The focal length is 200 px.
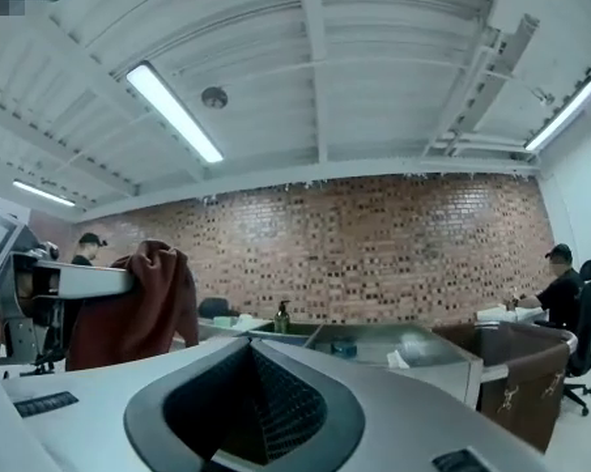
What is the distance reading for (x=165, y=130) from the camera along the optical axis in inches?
96.93

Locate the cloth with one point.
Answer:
[140, 302]

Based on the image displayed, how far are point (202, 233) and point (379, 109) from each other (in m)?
3.47

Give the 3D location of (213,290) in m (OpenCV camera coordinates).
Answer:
(-1.308, 0.910, 2.940)

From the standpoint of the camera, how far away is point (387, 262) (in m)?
2.84

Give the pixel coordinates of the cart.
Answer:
(421, 354)

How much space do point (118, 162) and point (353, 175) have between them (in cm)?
454.4

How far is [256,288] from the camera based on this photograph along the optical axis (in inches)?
113.87

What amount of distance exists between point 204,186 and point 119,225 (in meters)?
2.53

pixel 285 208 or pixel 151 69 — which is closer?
pixel 151 69

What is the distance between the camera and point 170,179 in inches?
143.59

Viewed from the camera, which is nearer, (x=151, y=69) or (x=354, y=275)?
(x=151, y=69)

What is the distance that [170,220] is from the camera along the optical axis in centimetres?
337.9

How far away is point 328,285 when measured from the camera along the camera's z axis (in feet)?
9.22

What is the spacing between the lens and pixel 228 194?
3.38 metres

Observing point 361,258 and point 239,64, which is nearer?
point 239,64

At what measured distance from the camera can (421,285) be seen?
8.930 ft

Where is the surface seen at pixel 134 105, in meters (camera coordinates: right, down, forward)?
(-2.028, -1.828, 1.783)

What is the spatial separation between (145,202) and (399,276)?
16.620ft
